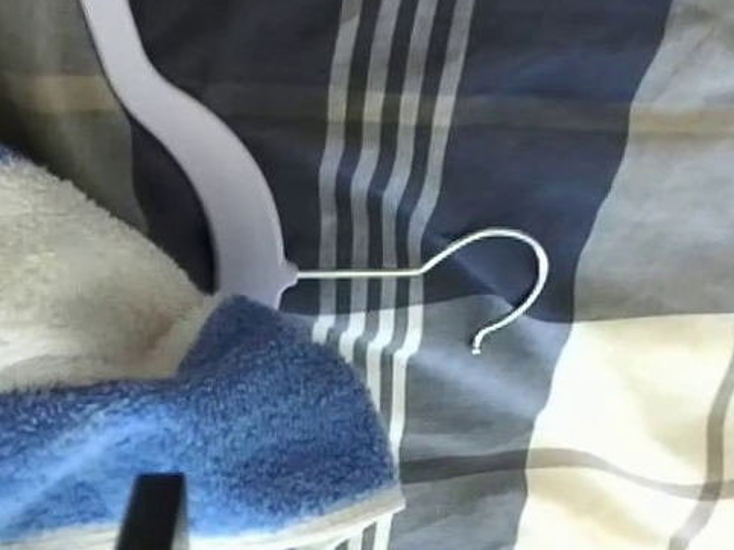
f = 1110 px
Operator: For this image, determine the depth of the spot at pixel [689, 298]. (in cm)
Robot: 40.6
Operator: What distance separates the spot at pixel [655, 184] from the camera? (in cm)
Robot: 37.5
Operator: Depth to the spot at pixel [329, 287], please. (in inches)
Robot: 13.7
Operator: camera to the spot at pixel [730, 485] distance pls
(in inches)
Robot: 18.5
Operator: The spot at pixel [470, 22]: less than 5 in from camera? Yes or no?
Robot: No.
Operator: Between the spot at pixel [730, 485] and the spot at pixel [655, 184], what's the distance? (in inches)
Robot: 6.3
